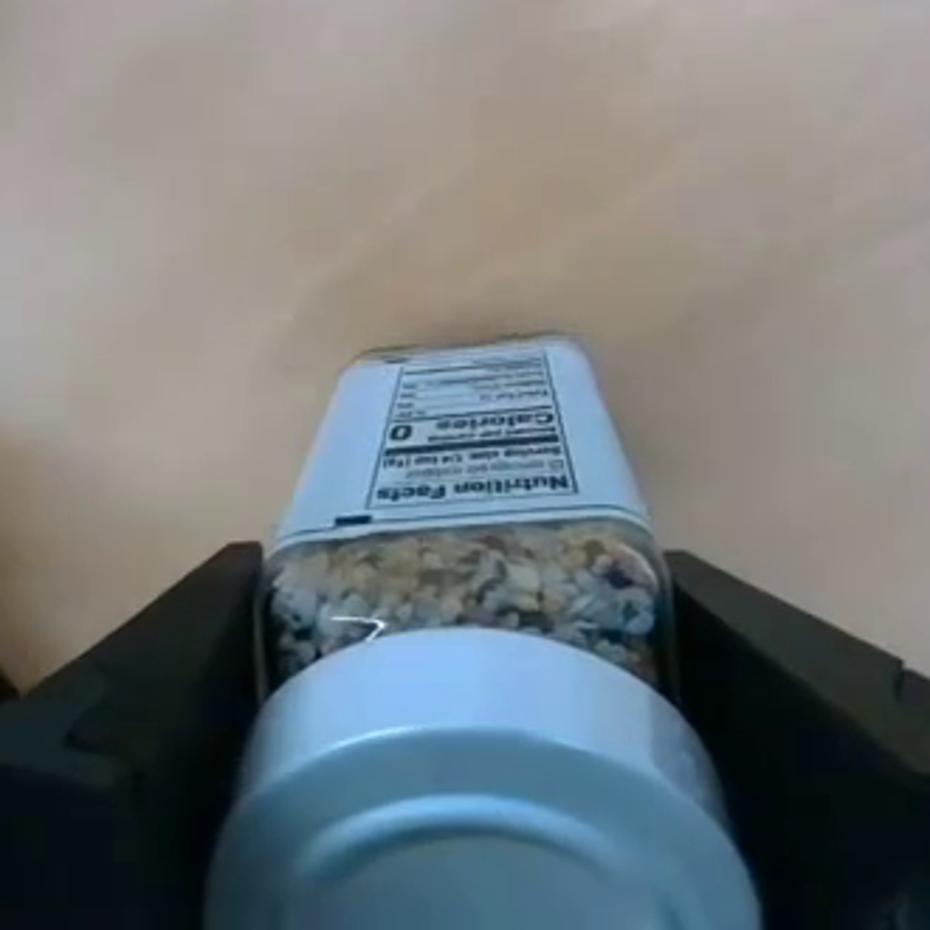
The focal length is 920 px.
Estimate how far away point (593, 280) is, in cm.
17.0
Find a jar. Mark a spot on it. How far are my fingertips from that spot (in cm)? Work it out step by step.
Where the fingertips would meet: at (431, 592), depth ≈ 11.0 cm
Jar: at (466, 522), depth ≈ 8.8 cm
Ahead = object depth - fingertip depth = 8.8 - 11.0 = -2.2 cm
Right of the fingertips ≈ 0.1 cm
Down from the fingertips ≈ -1.0 cm
Distance = sqrt(ahead^2 + right^2 + down^2) = sqrt((-2.2)^2 + 0.1^2 + (-1.0)^2) = 2.4 cm
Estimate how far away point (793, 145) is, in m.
0.16
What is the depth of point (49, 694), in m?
0.07
